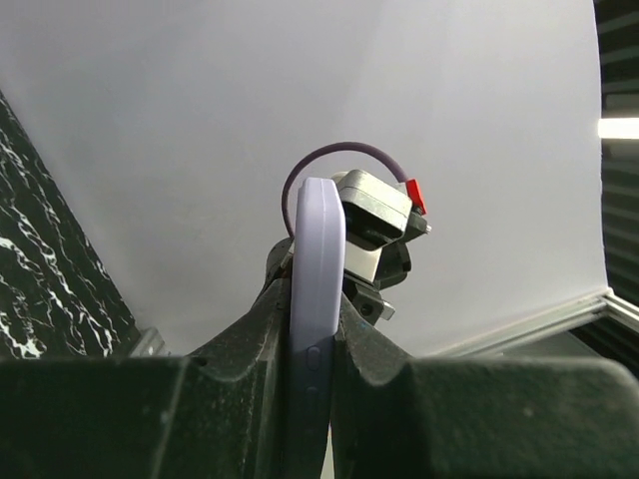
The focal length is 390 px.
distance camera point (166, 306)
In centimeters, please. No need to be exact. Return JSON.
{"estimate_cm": 80}
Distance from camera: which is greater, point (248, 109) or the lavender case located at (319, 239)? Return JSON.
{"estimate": "point (248, 109)"}
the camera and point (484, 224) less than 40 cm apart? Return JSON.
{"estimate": false}
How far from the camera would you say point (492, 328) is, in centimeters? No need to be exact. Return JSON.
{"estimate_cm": 86}
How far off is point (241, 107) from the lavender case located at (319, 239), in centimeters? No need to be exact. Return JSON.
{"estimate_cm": 65}
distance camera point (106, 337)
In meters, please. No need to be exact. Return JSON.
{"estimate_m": 0.67}
